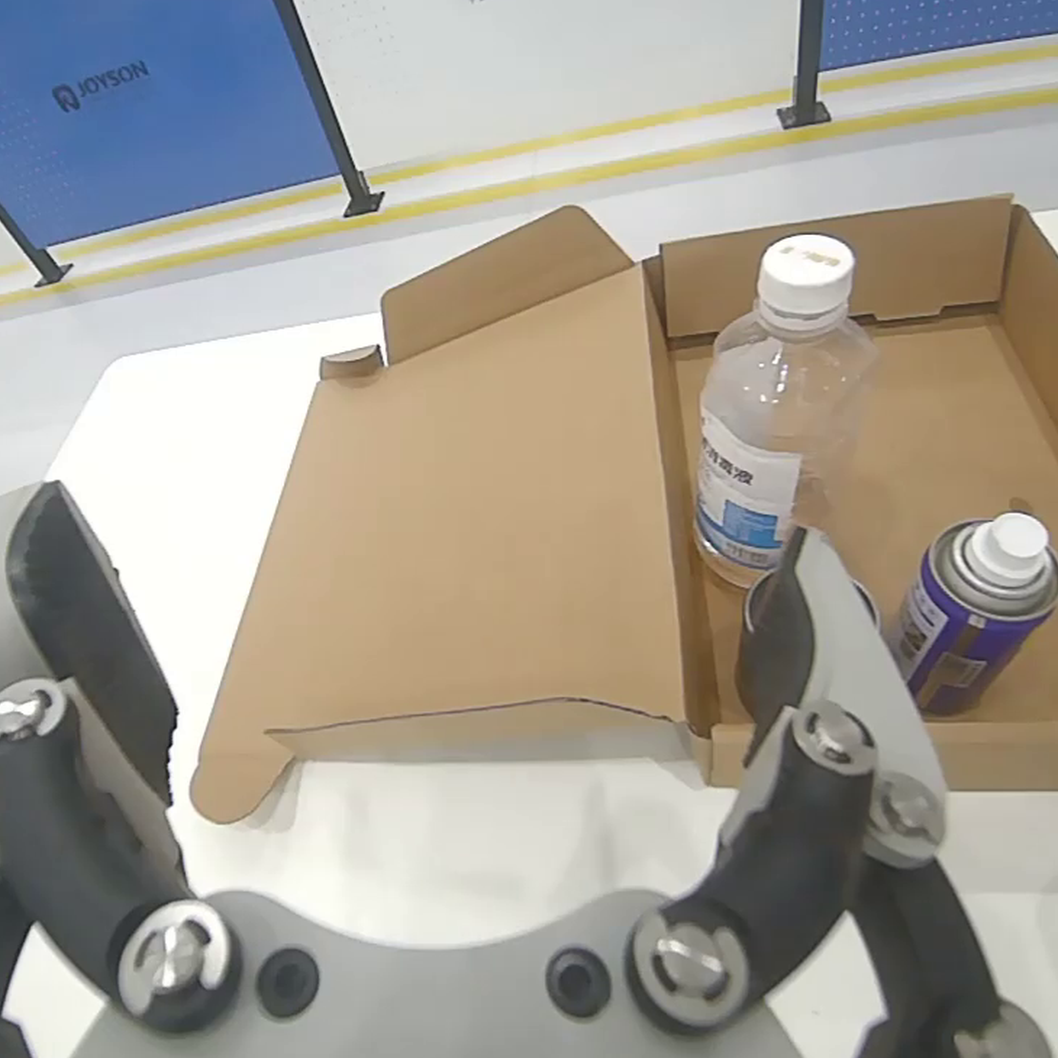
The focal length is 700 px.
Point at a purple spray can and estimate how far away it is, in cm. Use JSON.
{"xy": [976, 607], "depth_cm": 23.6}
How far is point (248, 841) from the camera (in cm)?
35.9
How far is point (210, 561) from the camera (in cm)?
48.4
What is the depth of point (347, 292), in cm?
213.1
